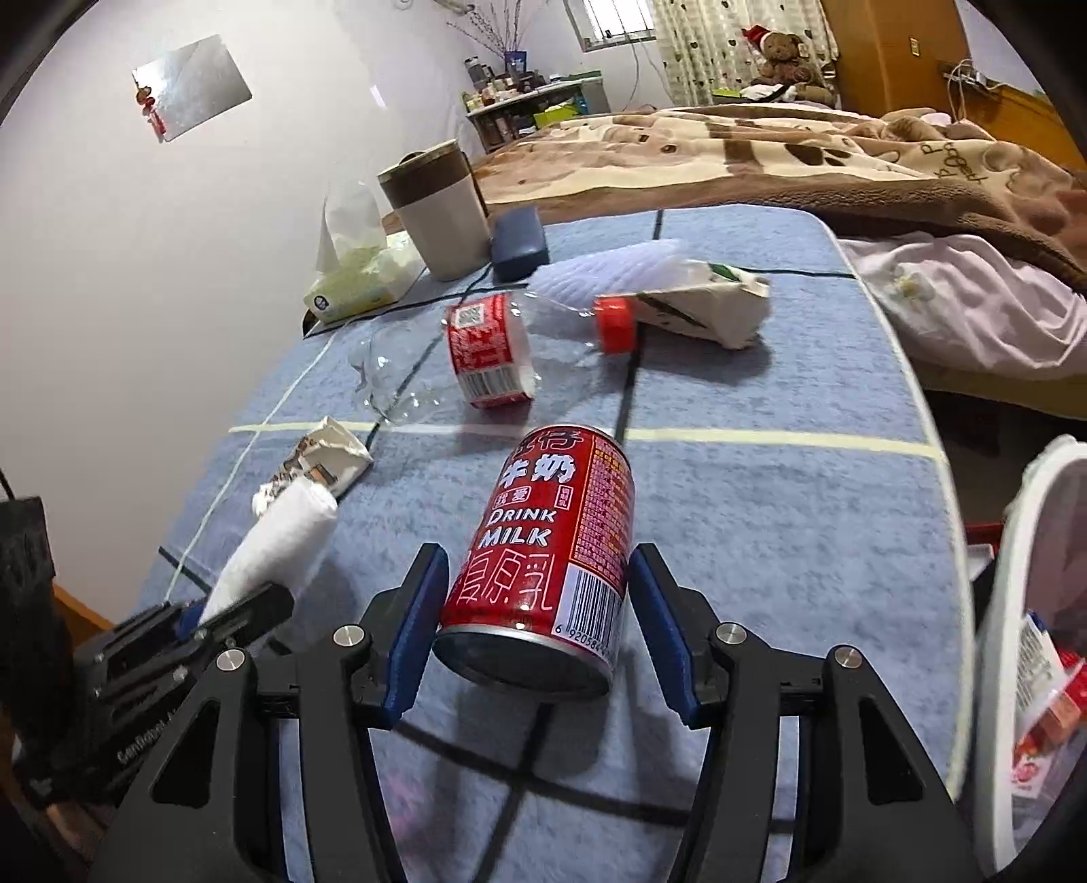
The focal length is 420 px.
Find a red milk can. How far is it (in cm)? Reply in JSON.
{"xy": [564, 537], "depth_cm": 10.7}
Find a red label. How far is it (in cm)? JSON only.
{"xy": [490, 347], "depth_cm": 19.5}
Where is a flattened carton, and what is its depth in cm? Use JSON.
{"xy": [707, 306], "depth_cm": 18.7}
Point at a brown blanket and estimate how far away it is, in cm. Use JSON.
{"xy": [816, 157], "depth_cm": 49.6}
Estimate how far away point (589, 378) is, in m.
0.23
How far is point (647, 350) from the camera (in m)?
0.23
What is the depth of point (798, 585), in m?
0.12
